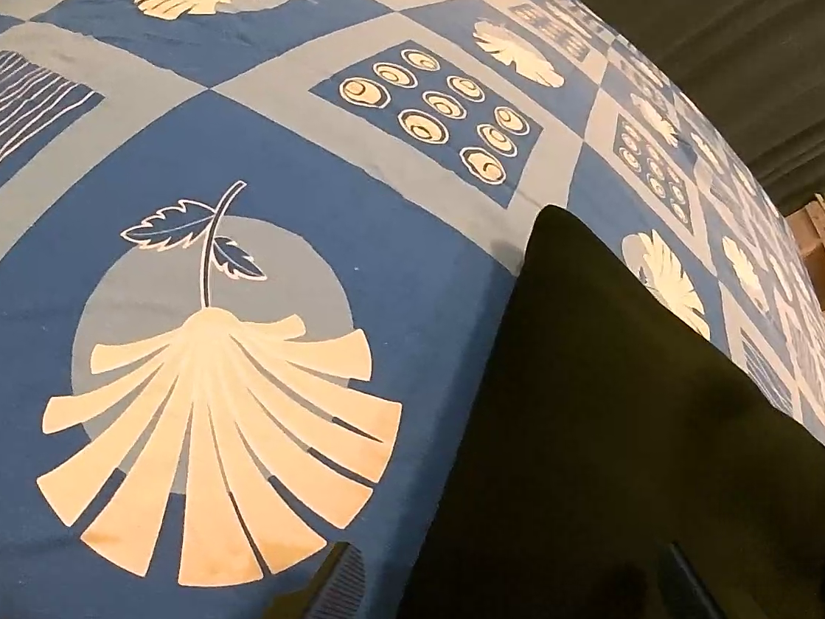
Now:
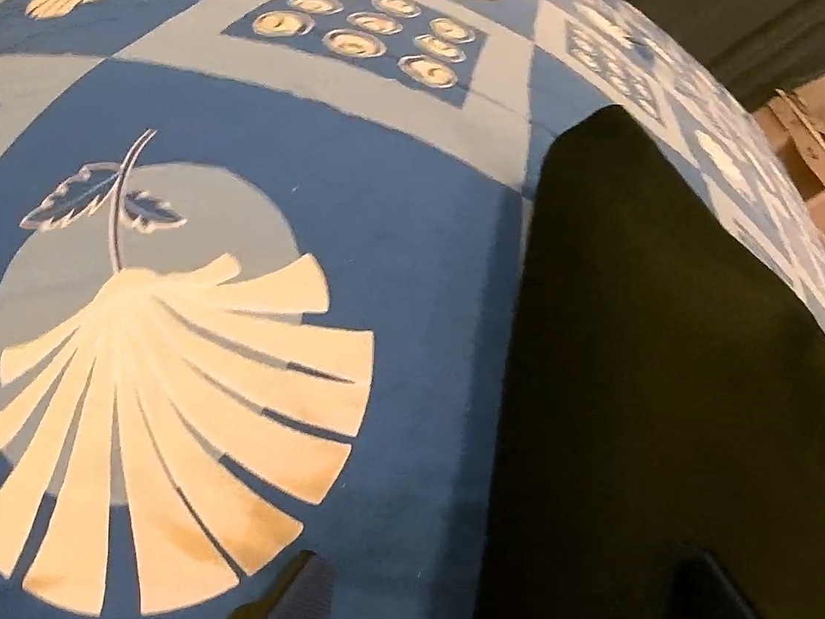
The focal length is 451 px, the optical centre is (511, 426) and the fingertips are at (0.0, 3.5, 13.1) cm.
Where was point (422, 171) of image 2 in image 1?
[460, 268]
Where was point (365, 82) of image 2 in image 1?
[427, 170]
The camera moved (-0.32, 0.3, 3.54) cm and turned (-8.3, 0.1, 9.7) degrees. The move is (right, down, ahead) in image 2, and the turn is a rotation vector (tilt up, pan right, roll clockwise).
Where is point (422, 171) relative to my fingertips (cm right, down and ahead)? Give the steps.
In image 1: (460, 268)
Lens distortion: too large to triangulate
Depth by eye ≈ 16.1 cm
Right of the camera ≈ -3.6 cm
Down from the camera ≈ -10.5 cm
From the fingertips = (right, down, depth) - fingertips = (-3.6, -10.5, 16.1) - (0.0, 3.5, 13.1) = (-3.6, -14.0, 3.0) cm
Is that point where the fingertips would close? no
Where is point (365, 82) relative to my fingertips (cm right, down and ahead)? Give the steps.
In image 1: (427, 170)
Lens distortion: too large to triangulate
Depth by eye ≈ 16.1 cm
Right of the camera ≈ -7.0 cm
Down from the camera ≈ -16.5 cm
From the fingertips = (right, down, depth) - fingertips = (-7.0, -16.5, 16.1) - (0.0, 3.5, 13.1) = (-7.0, -20.0, 3.0) cm
Is that point where the fingertips would close? no
